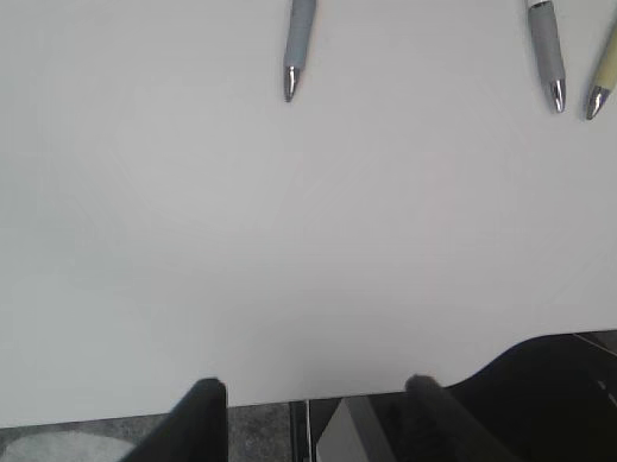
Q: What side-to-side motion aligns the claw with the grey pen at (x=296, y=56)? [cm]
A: 0.8 cm to the left
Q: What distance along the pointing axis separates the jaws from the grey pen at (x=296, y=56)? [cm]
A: 21.0 cm
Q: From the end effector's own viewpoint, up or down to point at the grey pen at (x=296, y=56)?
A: up
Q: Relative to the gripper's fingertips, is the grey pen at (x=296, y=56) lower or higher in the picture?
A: higher
